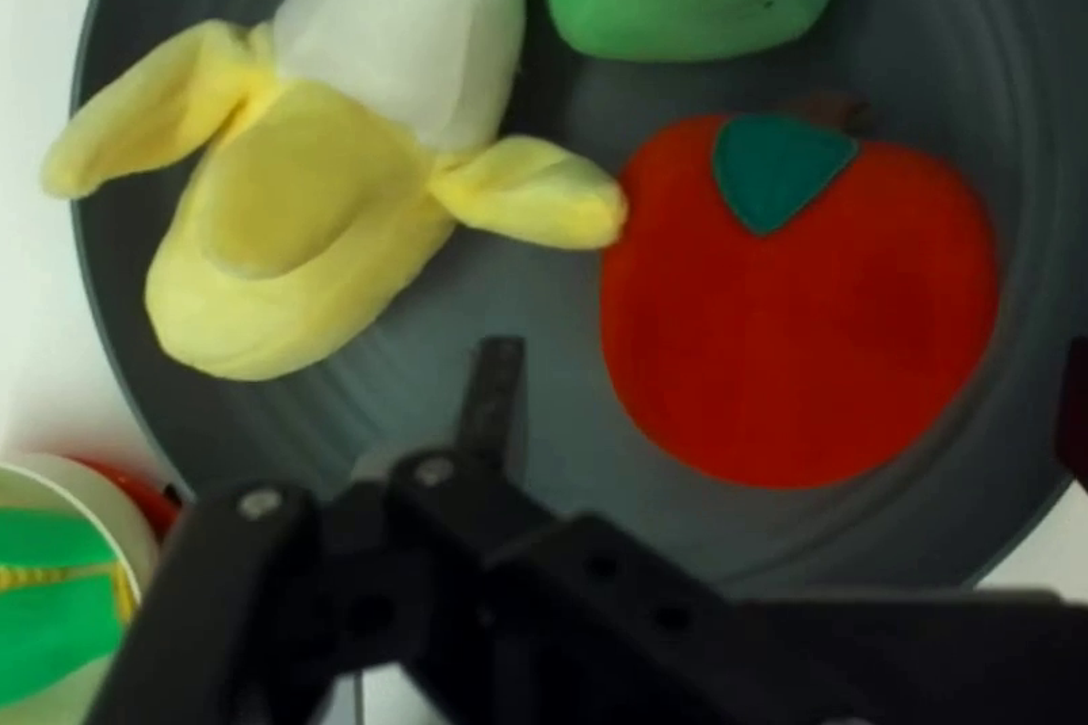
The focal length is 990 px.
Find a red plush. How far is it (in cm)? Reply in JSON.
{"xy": [796, 336], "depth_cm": 18.6}
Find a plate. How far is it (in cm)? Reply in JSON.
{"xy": [1012, 25], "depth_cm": 23.8}
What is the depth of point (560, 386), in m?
0.27
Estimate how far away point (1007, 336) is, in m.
0.25
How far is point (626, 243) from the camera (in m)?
0.21
